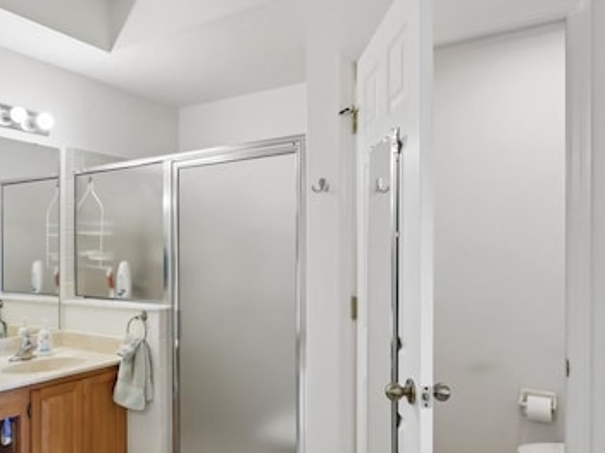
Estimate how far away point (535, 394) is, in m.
2.508
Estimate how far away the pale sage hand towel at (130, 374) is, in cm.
259.0
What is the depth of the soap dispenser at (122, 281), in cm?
283.8
